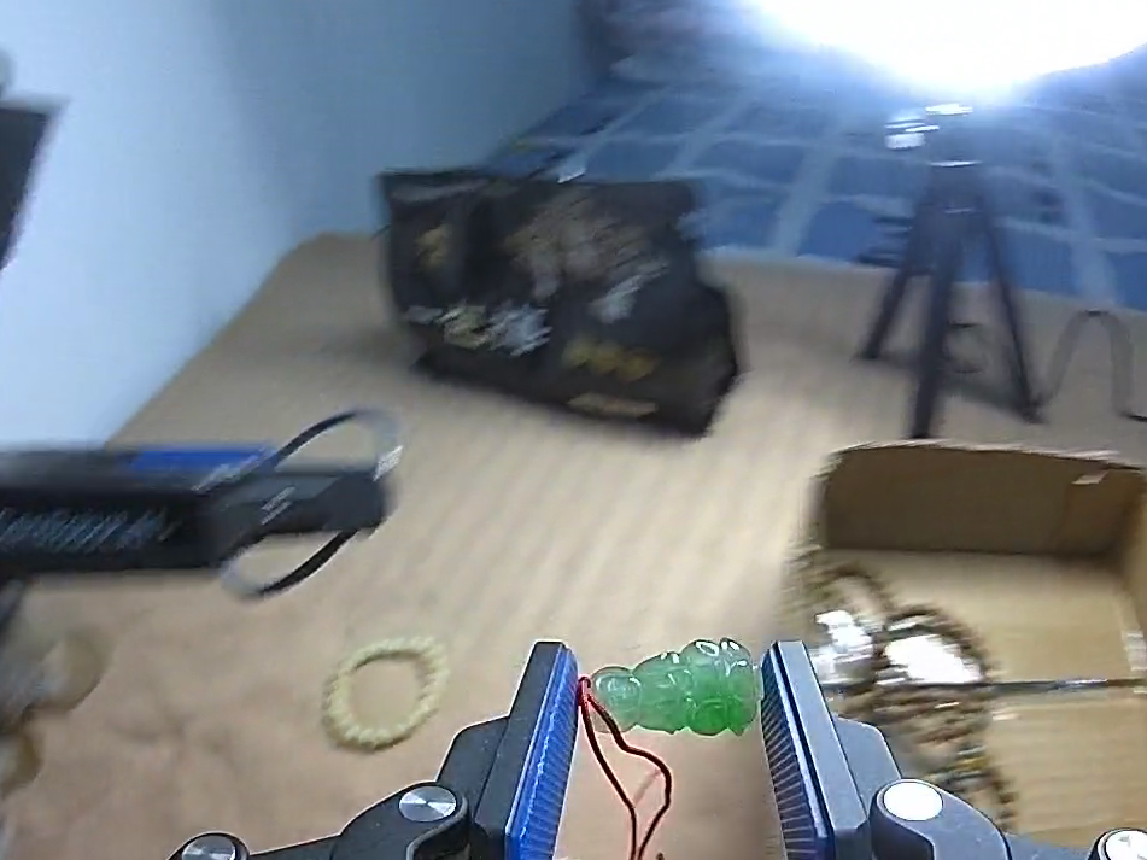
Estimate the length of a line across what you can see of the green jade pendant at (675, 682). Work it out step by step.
True span ≈ 1.4 cm
Endpoints: (674, 649), (678, 732)
Span in pixels = sqrt((678 - 674)^2 + (732 - 649)^2) = 83 px
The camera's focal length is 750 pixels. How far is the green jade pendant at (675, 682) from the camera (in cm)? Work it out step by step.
Distance = focal length * true span / span in pixels = 750 * 1.4 / 83 = 12.7 cm
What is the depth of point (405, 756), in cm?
28.9
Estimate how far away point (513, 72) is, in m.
0.900
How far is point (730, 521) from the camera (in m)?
0.374
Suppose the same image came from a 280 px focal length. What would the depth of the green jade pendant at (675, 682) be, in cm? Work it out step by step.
Distance = focal length * true span / span in pixels = 280 * 1.4 / 83 = 4.7 cm
